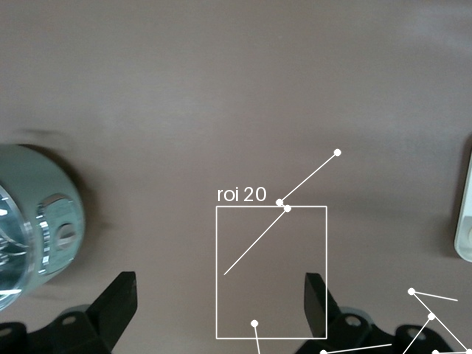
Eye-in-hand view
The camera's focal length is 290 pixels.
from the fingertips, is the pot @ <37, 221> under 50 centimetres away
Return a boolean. True
